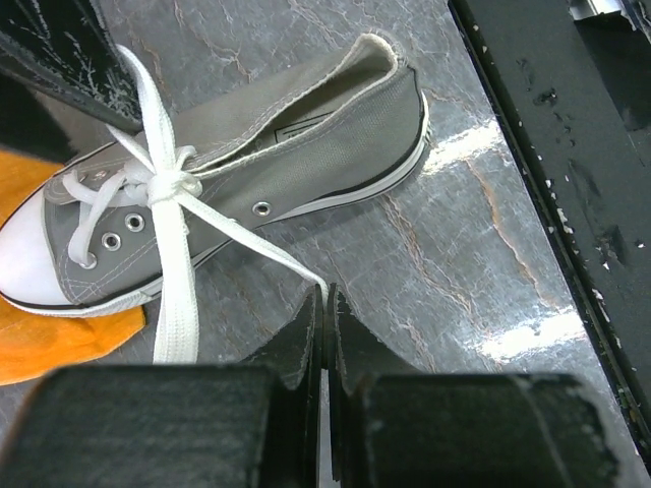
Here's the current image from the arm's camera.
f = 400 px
1. Looking at this photo, what's the depth of the spot at (x=237, y=78)?
A) 10 cm
B) 23 cm
B
2. In terms of distance to the camera, which is greater: the knot near (x=169, y=184) or the spot at (x=95, y=371)?
A) the spot at (x=95, y=371)
B) the knot near (x=169, y=184)
B
3. Distance from the spot at (x=292, y=125) to the knot near (x=169, y=184)?
A) 2 cm
B) 3 cm
C) 5 cm
C
4. Which one's nearer, the spot at (x=155, y=209) or the spot at (x=312, y=19)?
A) the spot at (x=312, y=19)
B) the spot at (x=155, y=209)
B
